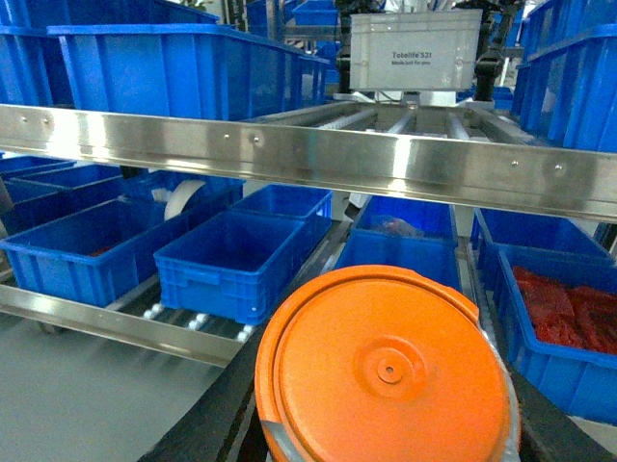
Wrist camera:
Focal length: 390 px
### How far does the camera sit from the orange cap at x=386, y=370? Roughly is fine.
It's 7 centimetres away.

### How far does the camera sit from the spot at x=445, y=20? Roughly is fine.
It's 114 centimetres away.

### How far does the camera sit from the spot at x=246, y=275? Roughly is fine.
It's 101 centimetres away.

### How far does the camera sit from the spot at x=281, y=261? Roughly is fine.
It's 117 centimetres away.

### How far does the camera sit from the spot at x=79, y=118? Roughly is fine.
It's 77 centimetres away.

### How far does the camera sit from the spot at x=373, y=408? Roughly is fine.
It's 6 centimetres away.

